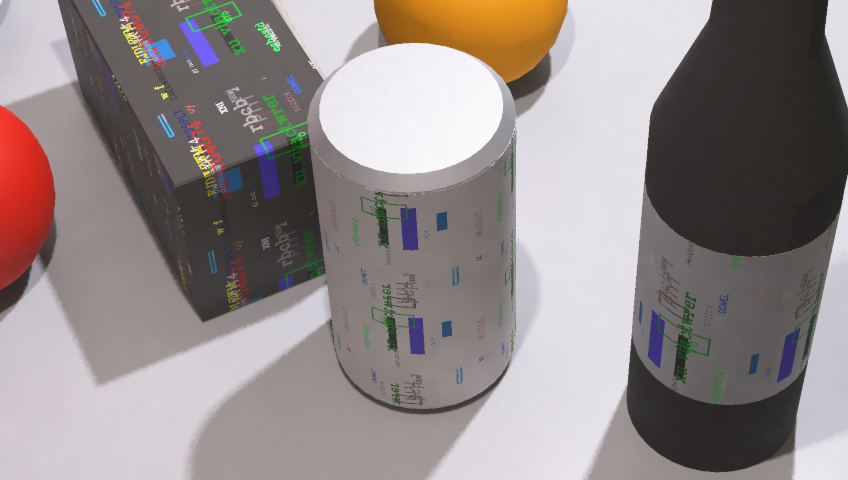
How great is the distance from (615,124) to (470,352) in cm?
15.3

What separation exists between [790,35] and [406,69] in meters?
0.14

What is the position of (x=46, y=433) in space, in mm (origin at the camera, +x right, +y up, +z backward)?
(-134, -69, -626)

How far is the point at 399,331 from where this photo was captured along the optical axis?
23.18 inches

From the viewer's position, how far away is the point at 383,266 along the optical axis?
1.852 ft

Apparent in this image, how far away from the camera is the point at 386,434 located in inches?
24.41

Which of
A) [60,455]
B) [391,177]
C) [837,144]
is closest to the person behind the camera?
[837,144]

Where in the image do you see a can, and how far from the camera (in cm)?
(418, 221), 54.6 cm

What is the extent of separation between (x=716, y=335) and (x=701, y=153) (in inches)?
2.91

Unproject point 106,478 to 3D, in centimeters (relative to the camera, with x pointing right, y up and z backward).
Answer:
(-11.1, -8.3, -61.3)

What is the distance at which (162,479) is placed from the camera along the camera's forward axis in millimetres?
611

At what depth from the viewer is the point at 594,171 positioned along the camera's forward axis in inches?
27.49

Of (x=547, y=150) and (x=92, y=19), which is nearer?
(x=92, y=19)

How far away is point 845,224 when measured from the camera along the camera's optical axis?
675mm

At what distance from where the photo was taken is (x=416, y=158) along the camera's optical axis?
0.54 meters

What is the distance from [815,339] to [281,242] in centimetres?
19.8

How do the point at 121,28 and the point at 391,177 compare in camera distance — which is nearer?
the point at 391,177

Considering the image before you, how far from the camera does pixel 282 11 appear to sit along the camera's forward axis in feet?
2.50
